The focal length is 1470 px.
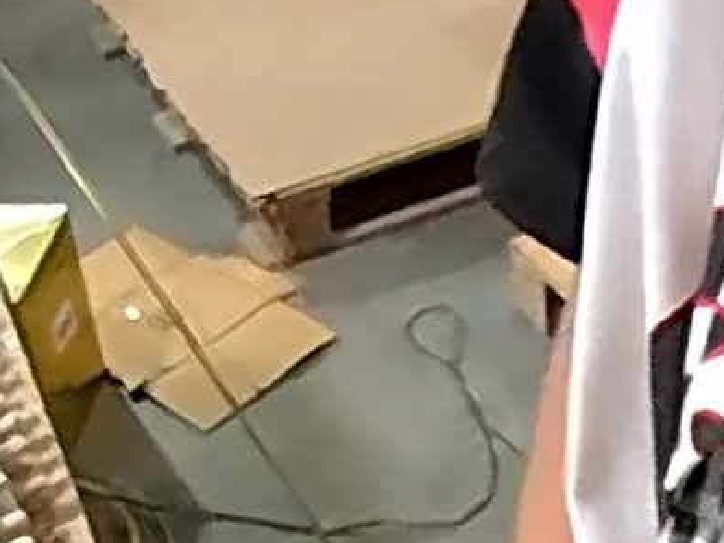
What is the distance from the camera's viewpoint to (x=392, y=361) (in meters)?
2.15

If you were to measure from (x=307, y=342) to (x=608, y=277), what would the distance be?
1.88 meters

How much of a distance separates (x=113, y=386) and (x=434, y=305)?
0.50 metres

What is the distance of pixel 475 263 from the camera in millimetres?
2294

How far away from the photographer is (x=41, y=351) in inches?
78.69

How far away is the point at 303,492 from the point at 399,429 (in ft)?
0.60

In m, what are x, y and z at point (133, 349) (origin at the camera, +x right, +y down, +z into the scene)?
(-0.340, 0.117, 2.168)

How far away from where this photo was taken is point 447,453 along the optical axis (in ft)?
6.44

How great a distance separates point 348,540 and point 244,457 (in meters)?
0.22

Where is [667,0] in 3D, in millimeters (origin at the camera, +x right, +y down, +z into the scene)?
(52, -47, 265)

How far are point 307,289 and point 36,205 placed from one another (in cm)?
46.6

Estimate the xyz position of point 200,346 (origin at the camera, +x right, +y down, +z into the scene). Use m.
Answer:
(-0.240, 0.111, 2.171)

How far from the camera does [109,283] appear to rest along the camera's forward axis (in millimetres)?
2411

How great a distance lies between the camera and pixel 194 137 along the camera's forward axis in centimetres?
276.7

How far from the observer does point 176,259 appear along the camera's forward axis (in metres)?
2.37

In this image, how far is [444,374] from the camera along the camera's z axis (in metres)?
2.11

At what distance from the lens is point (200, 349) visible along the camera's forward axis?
216.6 centimetres
